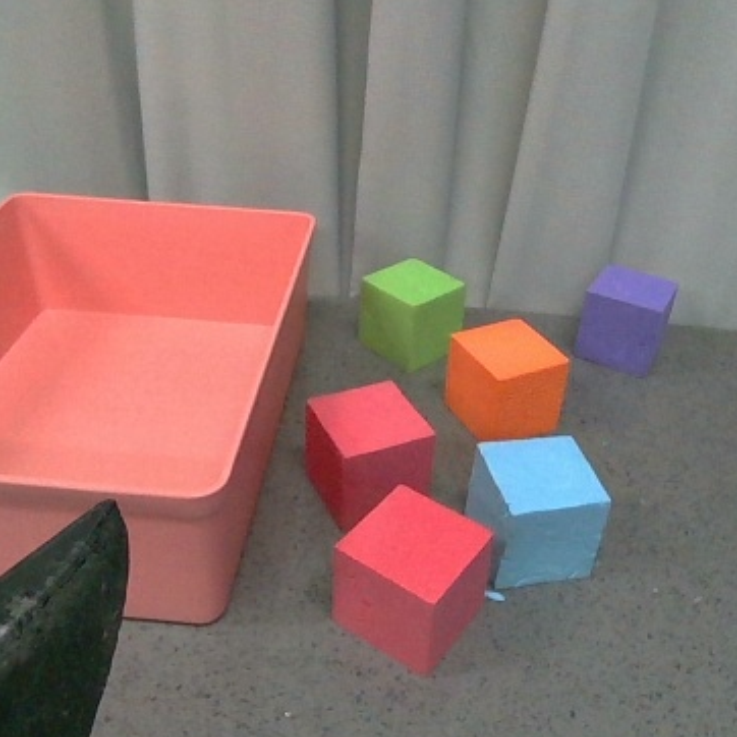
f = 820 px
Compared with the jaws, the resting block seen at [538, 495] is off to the right.
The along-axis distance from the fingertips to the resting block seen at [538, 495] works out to 27.3 centimeters.
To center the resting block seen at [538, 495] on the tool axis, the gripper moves 7.5 centimeters to the right and 20.2 centimeters down.
